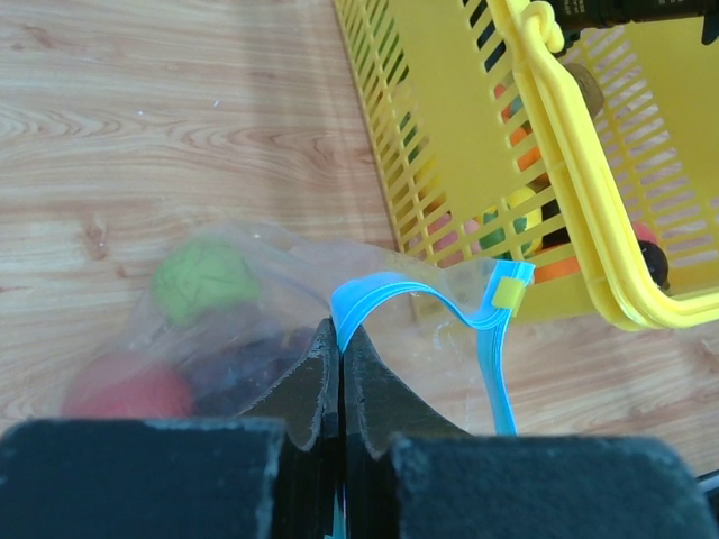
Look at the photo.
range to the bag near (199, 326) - 35.4 cm
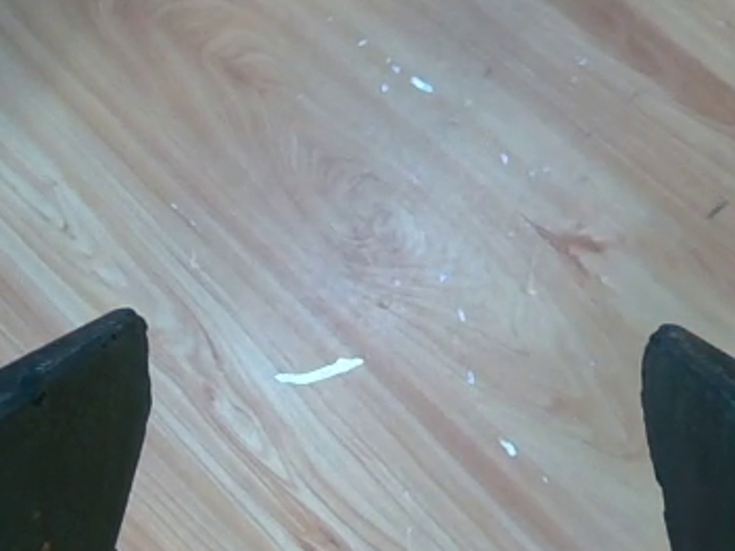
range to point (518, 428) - 29.9 cm
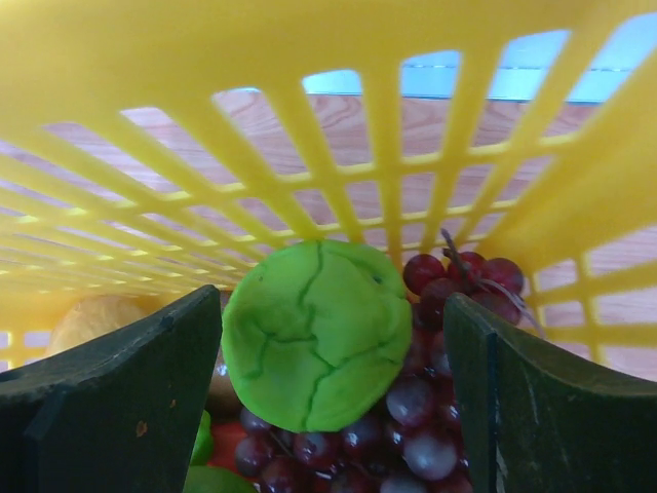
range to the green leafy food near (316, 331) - 14.0 cm
